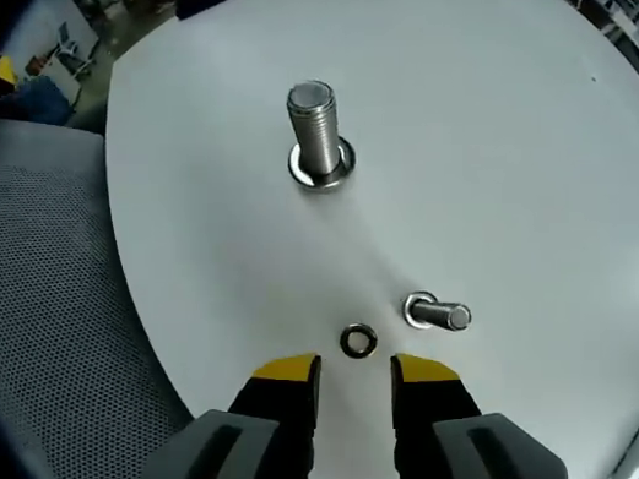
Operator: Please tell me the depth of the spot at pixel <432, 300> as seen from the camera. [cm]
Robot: 13 cm
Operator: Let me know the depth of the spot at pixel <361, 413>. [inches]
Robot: 5 in
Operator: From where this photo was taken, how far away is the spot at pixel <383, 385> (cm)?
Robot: 12 cm
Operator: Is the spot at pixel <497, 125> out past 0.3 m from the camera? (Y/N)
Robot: N
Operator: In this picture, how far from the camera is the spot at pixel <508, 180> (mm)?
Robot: 139 mm
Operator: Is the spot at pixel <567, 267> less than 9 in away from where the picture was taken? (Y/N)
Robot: Y
